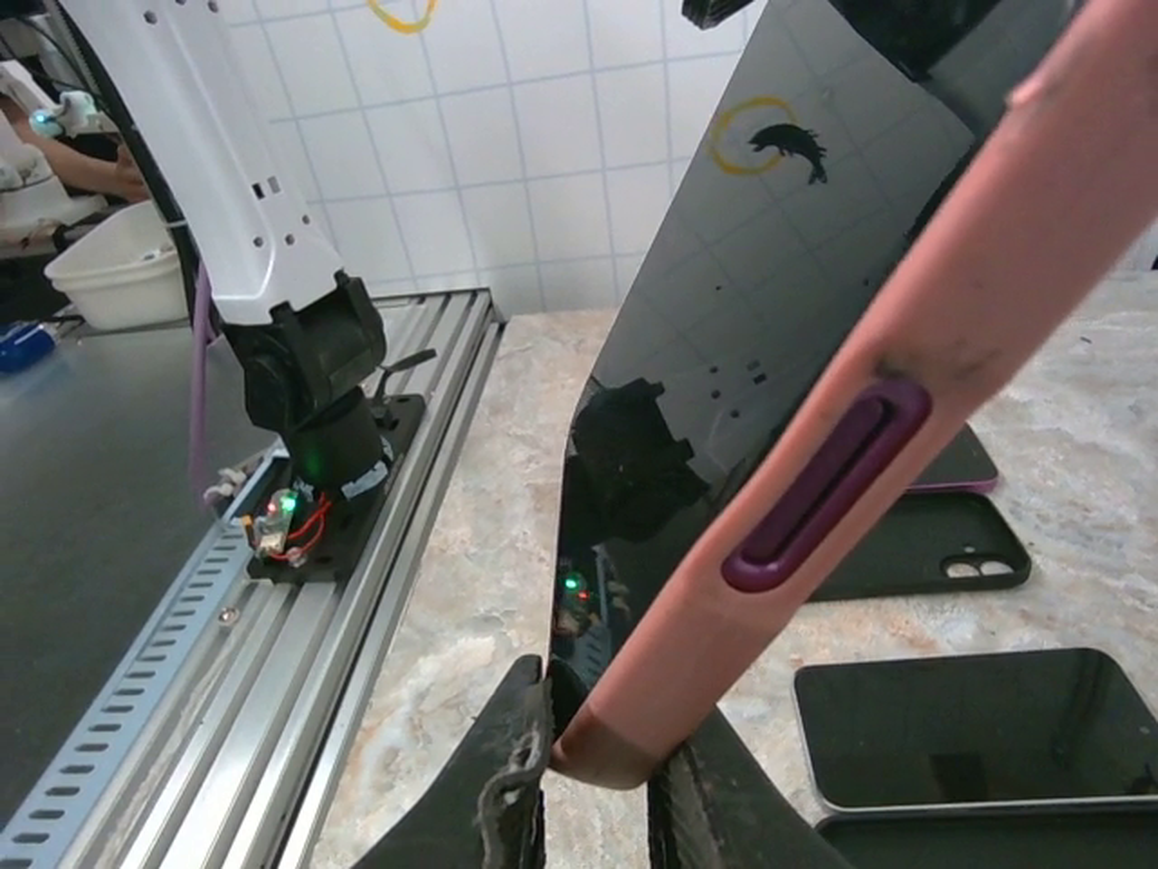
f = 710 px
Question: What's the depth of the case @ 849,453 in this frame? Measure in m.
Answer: 0.051

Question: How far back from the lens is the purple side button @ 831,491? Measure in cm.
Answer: 5.3

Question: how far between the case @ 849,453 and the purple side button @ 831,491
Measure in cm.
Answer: 0.3

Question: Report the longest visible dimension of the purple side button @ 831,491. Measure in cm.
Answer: 2.1

